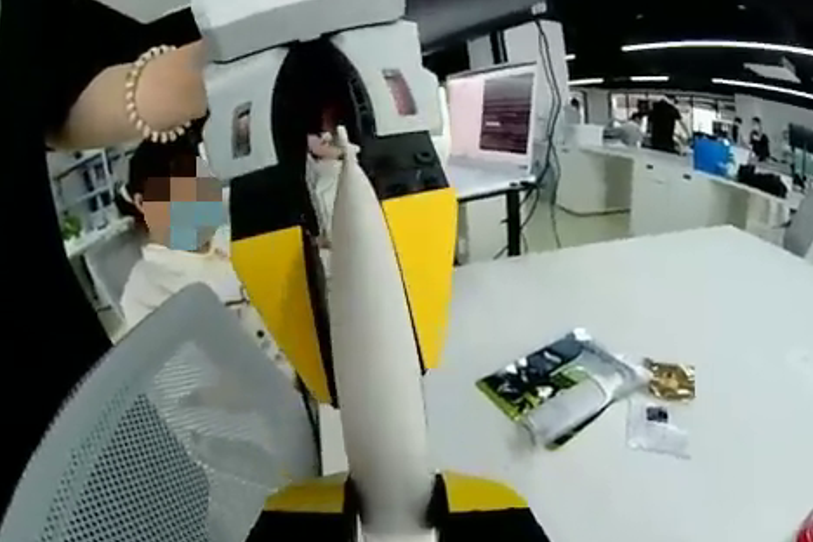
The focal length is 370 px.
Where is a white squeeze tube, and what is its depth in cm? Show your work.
Pixel: (377, 369)
Edge pixels: (333, 372), (420, 361)
Apparent size = sqrt((420 - 333)^2 + (372 - 361)^2) = 88 px
True size ≈ 2.1 cm
Distance = focal length * true size / apparent size = 370 * 2.1 / 88 = 8.8 cm
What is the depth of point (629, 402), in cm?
29.7
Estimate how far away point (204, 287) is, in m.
0.281
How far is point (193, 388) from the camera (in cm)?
24.4
